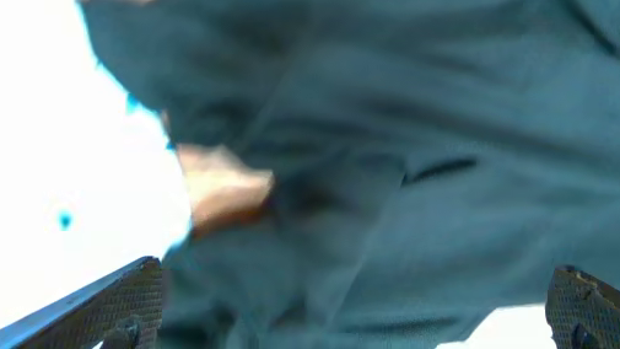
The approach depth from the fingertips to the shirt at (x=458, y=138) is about 20.0 cm.
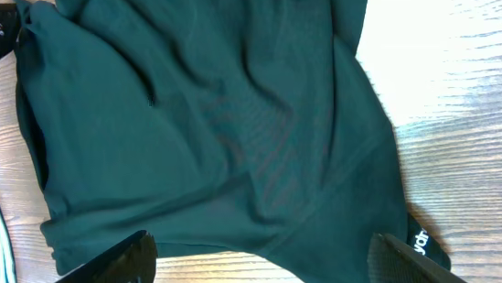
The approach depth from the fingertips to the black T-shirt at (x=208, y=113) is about 23.4 cm.
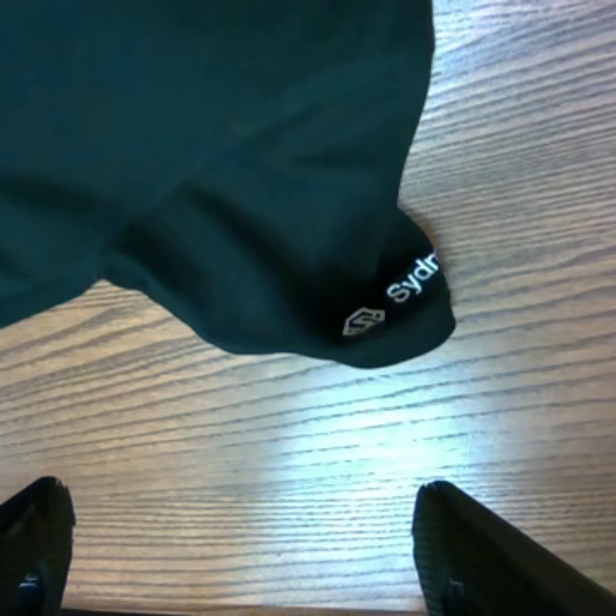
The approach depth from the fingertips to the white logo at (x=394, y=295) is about 14.5 cm.
